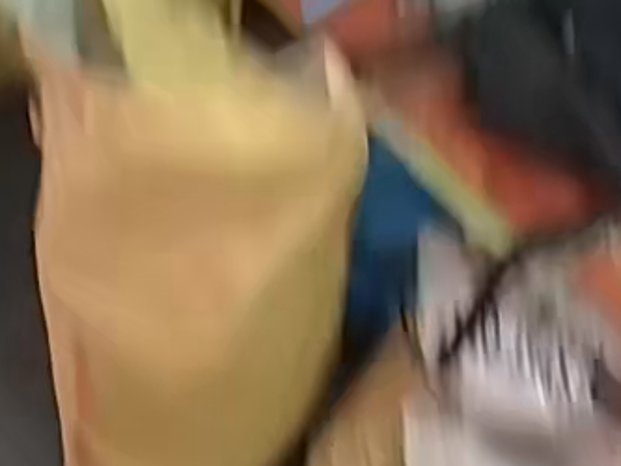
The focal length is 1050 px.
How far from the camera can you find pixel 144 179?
1.04m

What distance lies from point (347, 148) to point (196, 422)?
44.5 cm

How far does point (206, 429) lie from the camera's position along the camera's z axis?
1.29m

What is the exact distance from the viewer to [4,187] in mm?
1868

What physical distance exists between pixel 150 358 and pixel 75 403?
16.7 centimetres

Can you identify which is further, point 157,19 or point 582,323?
point 157,19

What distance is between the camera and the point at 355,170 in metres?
1.05

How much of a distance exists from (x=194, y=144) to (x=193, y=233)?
4.79 inches

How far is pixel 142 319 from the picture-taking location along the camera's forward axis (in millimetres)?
1184

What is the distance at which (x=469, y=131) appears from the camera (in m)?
0.97

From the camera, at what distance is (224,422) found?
4.224ft

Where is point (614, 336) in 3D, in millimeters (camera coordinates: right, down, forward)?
(254, 87, 885)

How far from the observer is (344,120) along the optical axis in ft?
3.23

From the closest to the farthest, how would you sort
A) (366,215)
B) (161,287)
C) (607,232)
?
(607,232) → (161,287) → (366,215)

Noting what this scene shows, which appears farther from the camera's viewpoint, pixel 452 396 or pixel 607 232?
pixel 452 396

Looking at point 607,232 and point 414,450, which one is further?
point 414,450

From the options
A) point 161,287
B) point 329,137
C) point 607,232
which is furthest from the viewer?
point 161,287

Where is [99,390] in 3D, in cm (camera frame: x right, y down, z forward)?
(-25.8, 19.3, 127.9)

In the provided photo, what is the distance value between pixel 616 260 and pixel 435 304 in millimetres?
219

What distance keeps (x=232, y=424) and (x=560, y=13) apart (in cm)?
63.4

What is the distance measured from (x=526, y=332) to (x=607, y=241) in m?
0.12

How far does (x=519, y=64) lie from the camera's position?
3.063 feet

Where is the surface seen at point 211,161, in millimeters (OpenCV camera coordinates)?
(-96, -69, 1017)
